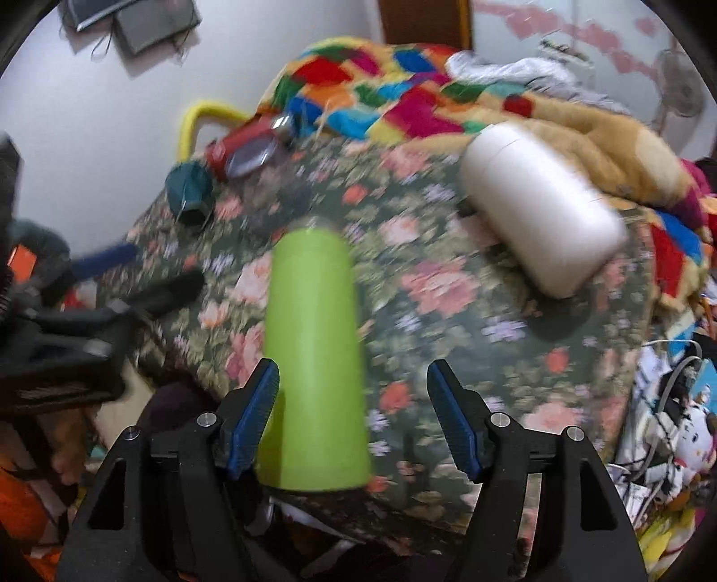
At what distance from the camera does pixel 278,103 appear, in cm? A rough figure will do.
Roughly 68 centimetres.
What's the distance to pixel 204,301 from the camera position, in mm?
260 millimetres.
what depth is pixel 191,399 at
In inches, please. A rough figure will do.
I'd estimate 12 inches.
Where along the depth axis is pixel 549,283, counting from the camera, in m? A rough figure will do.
Close to 0.16 metres.
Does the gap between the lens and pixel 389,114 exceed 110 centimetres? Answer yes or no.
no
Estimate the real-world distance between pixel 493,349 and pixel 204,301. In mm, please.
Roughly 269 millimetres.
